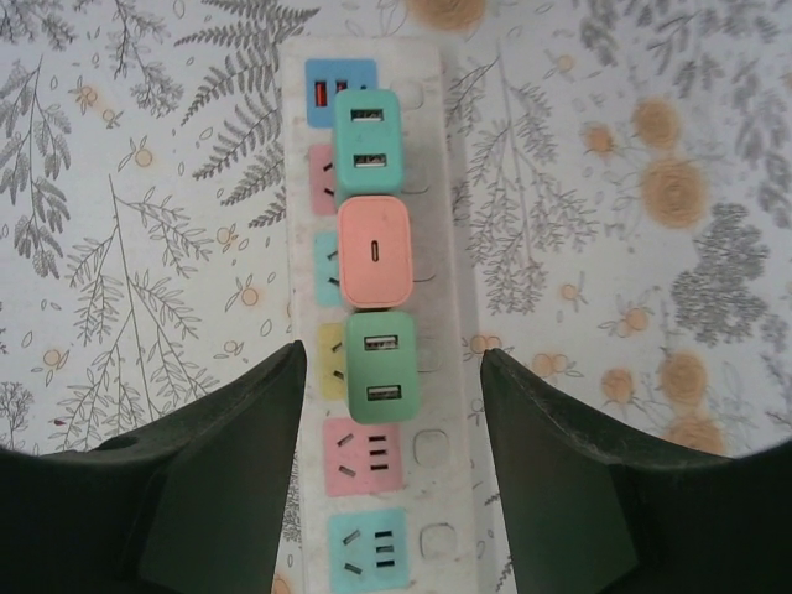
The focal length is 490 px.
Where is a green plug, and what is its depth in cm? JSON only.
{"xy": [381, 368], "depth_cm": 17.4}
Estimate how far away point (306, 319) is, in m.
0.218
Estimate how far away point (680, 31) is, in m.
0.291
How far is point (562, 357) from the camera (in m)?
0.263
